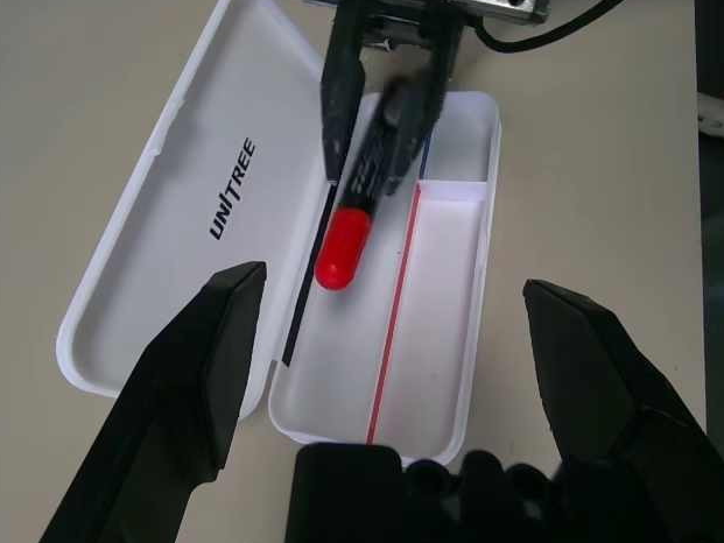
<question>Measure how much further back pixel <428, 76> is relative to pixel <192, 462>. Give it in millimetres.</question>
<answer>127 millimeters</answer>
<question>Report the depth difference of pixel <157, 307> with respect to pixel <154, 407>. Give it in millimetres.</question>
<answer>102 millimeters</answer>
<question>Work out which of pixel <244, 502> and pixel <633, 427> is closer to the camera.</question>
<answer>Pixel <633, 427></answer>
<question>what depth is pixel <635, 488> at
Give it in millimetres.</question>
<answer>62 millimeters</answer>
